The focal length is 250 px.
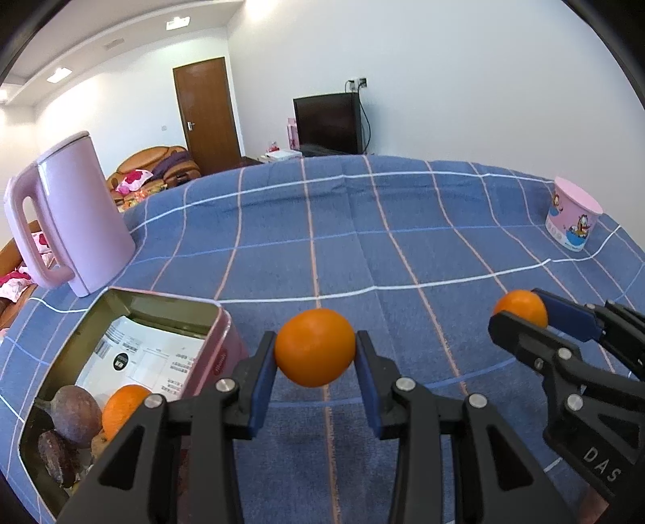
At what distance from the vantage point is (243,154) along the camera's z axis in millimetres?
3875

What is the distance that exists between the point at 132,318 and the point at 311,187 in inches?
10.26

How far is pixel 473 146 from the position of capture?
34.18 inches

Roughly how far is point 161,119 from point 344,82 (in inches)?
123.61

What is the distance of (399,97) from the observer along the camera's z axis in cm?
107.2

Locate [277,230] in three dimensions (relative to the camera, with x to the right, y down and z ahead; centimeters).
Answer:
(-4.5, -5.4, 28.9)

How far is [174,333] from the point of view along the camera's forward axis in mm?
181

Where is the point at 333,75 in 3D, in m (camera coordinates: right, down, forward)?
(0.138, -1.477, 1.378)

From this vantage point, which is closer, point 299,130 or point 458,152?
point 458,152

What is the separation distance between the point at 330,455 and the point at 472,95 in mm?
1305

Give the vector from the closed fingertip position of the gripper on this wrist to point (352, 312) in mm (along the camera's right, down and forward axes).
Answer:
(29, -6, 58)

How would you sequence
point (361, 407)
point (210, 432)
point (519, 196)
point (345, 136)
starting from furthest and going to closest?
1. point (345, 136)
2. point (519, 196)
3. point (361, 407)
4. point (210, 432)

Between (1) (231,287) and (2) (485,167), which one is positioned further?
(2) (485,167)

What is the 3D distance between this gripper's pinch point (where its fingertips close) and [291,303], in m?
0.07

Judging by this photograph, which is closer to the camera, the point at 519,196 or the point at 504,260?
the point at 504,260

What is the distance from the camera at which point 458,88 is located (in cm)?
75.3

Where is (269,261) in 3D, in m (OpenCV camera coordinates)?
(-0.046, -0.015, 0.249)

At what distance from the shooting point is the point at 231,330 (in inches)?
5.58

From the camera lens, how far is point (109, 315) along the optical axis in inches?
6.81

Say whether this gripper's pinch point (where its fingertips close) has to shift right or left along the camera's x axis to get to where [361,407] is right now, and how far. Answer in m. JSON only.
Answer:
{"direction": "right", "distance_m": 0.028}

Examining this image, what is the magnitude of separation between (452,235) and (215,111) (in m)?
4.34

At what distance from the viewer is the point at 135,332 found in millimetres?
184

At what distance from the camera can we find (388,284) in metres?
0.21

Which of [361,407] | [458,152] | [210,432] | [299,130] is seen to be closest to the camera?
[210,432]

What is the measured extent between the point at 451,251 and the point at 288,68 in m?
2.52

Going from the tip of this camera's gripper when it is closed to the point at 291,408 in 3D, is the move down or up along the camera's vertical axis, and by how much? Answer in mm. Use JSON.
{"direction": "down", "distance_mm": 45}
